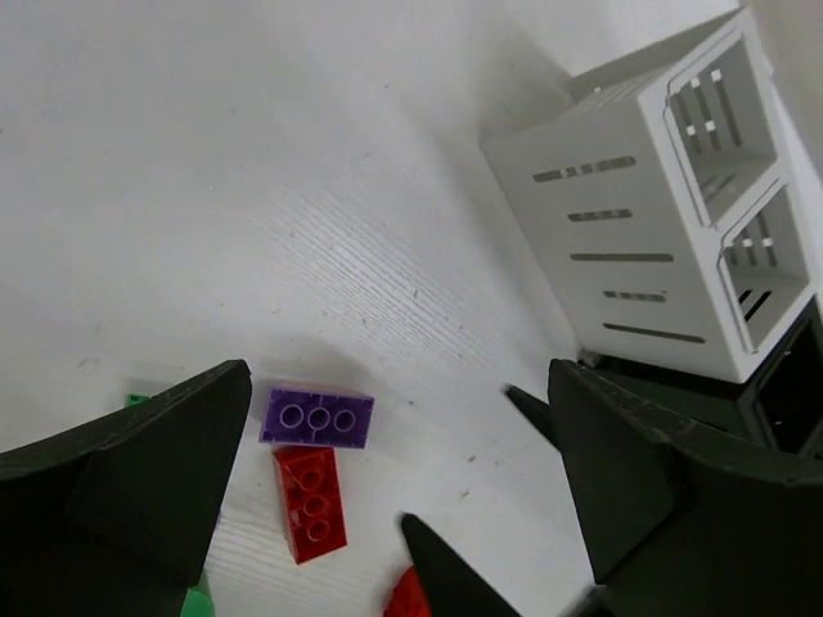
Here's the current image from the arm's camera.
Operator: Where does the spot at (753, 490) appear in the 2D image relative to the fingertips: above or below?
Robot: below
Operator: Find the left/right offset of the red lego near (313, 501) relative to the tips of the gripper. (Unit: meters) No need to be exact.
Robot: left by 0.05
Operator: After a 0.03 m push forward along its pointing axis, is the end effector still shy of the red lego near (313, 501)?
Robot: no
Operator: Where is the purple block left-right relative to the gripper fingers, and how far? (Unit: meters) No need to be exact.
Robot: left by 0.06
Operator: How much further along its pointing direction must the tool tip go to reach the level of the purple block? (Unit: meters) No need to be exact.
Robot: 0.05
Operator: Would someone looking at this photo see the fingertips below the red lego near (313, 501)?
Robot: no
